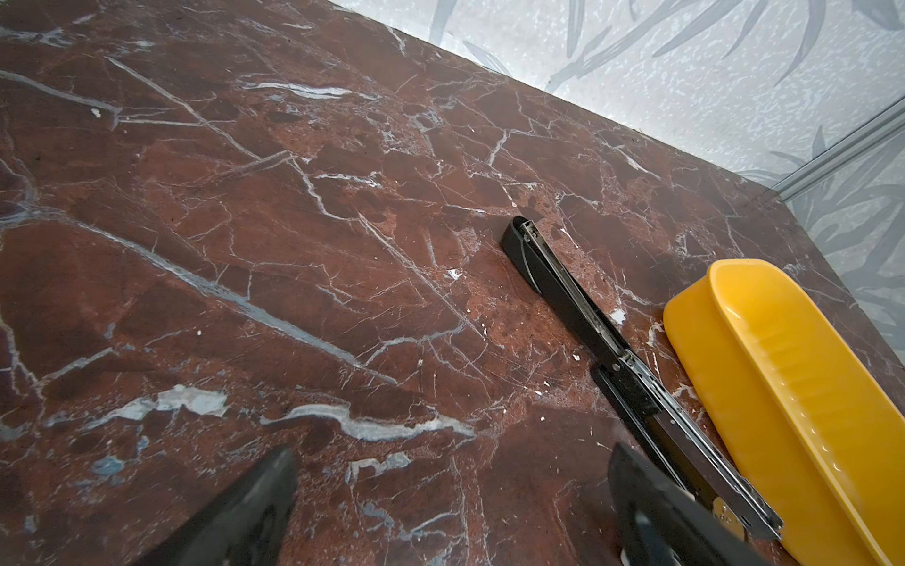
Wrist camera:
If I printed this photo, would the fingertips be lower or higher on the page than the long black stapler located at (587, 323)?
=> lower
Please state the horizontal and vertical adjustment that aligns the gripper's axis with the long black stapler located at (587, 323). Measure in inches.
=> 4.5 inches to the right, 2.3 inches down
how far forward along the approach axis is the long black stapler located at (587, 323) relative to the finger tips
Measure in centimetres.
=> ~15.7 centimetres
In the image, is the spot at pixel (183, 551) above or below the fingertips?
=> below
